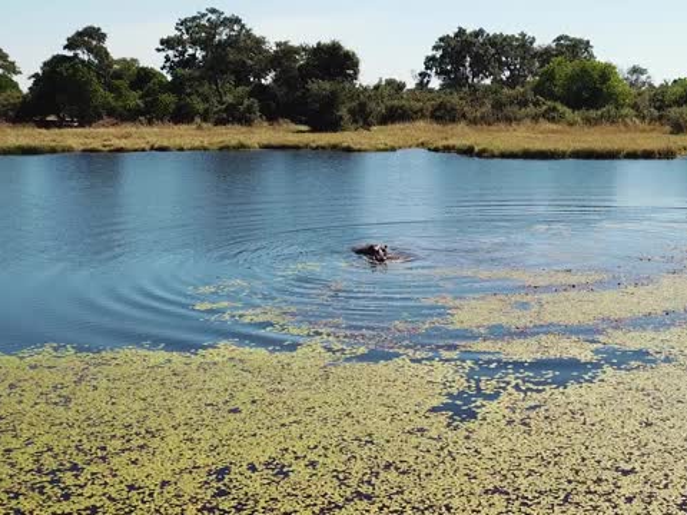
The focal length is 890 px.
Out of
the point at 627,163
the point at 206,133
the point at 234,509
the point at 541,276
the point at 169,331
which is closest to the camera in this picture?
the point at 234,509

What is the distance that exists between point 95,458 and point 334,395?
8.33 feet

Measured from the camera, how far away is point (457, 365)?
10.2m

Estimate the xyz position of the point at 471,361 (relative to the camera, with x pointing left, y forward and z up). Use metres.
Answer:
(-1.49, 10.33, -1.21)

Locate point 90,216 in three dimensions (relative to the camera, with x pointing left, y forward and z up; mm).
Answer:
(6679, 23684, 1079)

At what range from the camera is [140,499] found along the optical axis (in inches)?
275

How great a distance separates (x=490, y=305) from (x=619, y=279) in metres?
3.03

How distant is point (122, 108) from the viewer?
73.9 m

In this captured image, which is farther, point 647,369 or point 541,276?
point 541,276

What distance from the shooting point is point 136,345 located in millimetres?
11293

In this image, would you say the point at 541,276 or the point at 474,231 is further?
the point at 474,231

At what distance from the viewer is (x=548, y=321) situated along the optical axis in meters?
12.1

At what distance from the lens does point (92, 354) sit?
1098 centimetres

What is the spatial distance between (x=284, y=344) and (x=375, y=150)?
37103 mm

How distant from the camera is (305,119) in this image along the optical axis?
65.6 m

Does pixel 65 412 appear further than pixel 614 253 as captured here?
No

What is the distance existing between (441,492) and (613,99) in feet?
245

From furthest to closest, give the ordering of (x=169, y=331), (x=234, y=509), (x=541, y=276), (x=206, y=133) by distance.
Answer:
(x=206, y=133) > (x=541, y=276) > (x=169, y=331) > (x=234, y=509)

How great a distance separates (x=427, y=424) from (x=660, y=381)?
2.82 m

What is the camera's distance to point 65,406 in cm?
908

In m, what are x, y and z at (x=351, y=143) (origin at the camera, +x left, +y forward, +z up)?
(-0.44, 49.29, 6.31)

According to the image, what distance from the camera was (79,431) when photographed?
8414 millimetres

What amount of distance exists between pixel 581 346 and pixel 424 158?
32.5 meters
